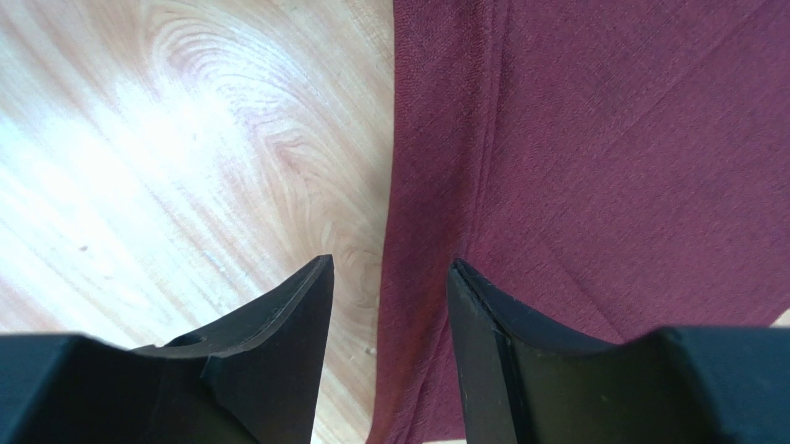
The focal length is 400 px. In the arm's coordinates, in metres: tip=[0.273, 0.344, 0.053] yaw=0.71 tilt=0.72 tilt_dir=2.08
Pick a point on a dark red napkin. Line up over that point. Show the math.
Dark red napkin: pixel (590, 167)
Going straight down, the gripper lands at: (376, 244)
Offset right in the picture ≈ 0.103 m
Offset up in the picture ≈ 0.034 m
Picture right, in the arm's axes = (cos(yaw), sin(yaw)) = (cos(0.71), sin(0.71)) = (0.758, 0.652)
Picture up, in the arm's axes = (-sin(yaw), cos(yaw)) = (-0.652, 0.758)
Move = offset right * picture right + offset up * picture up = 0.103 * (0.758, 0.652) + 0.034 * (-0.652, 0.758) = (0.056, 0.093) m
New position = tip + move = (0.273, 0.344) + (0.056, 0.093) = (0.329, 0.437) m
Distance to move = sqrt(0.056^2 + 0.093^2) = 0.109 m
Lined up before the move (within 0.02 m)? 0.109 >= 0.02, so no
